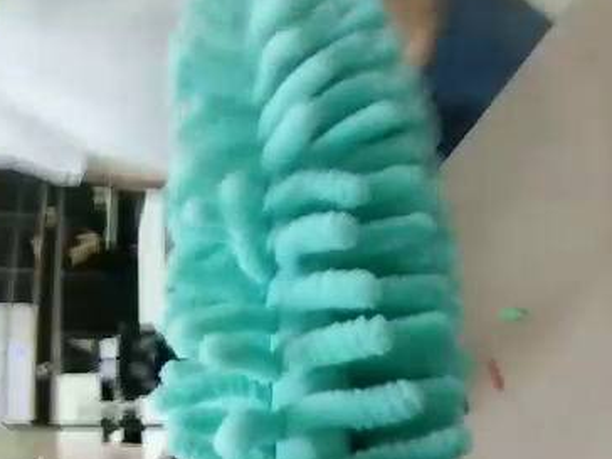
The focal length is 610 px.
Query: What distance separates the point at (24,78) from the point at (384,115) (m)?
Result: 0.594
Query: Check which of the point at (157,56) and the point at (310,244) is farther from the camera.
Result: point at (157,56)
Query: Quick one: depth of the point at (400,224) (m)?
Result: 0.123
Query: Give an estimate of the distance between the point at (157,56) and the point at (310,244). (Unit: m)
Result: 0.550
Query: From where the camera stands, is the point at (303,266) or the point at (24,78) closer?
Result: point at (303,266)
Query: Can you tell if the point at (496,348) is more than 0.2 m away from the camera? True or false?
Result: true
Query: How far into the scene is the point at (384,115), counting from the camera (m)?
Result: 0.131
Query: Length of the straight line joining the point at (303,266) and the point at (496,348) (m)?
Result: 0.440
